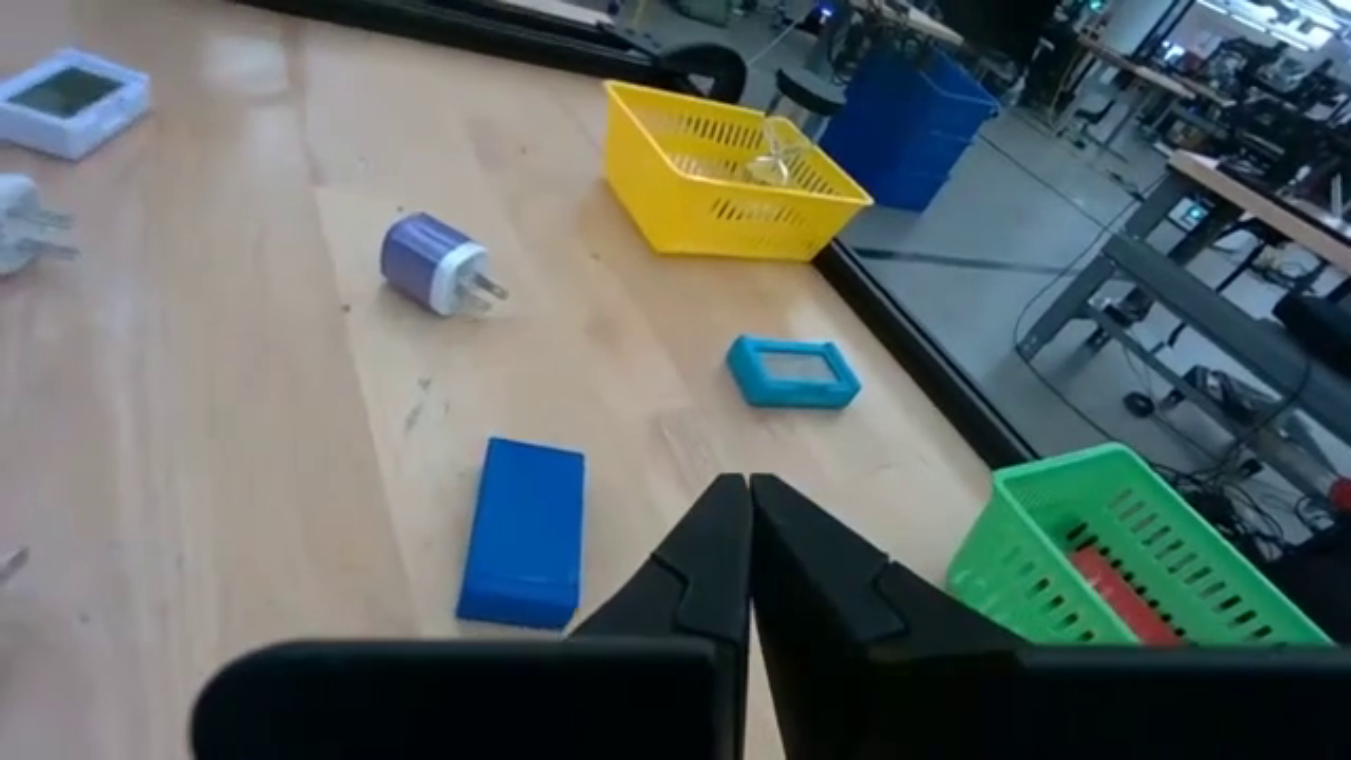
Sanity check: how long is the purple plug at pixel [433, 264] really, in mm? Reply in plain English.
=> Based on the photo, the length of the purple plug at pixel [433, 264] is estimated at 50 mm.
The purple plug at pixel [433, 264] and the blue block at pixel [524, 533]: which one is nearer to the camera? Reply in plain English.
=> Comparing how far the purple plug at pixel [433, 264] and the blue block at pixel [524, 533] are from the camera, the nearer is the blue block.
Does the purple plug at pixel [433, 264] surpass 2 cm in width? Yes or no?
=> Yes.
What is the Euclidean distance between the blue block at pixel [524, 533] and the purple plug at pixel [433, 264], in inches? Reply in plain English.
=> The purple plug at pixel [433, 264] lies at a distance from the blue block at pixel [524, 533] of about 4.9 in.
